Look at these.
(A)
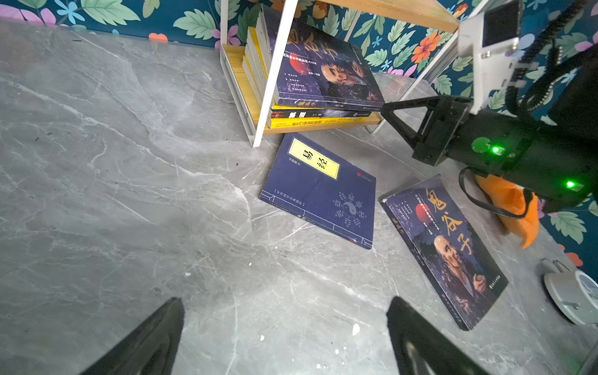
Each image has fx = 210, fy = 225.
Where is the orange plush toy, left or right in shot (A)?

Right.

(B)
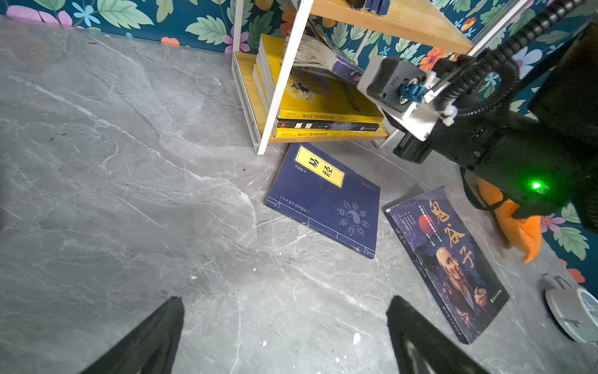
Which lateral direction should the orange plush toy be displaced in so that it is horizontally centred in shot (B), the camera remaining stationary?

Left.

